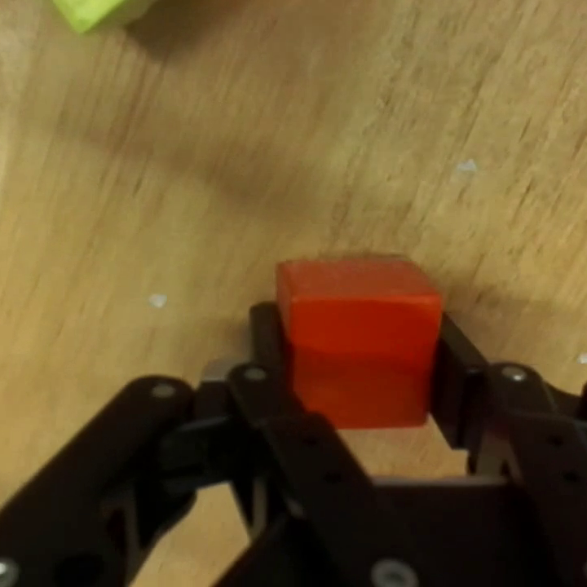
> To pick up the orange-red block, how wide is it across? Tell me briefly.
Looks like 3.5 cm.
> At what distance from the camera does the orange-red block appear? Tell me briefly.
The orange-red block sits about 13.6 cm away.
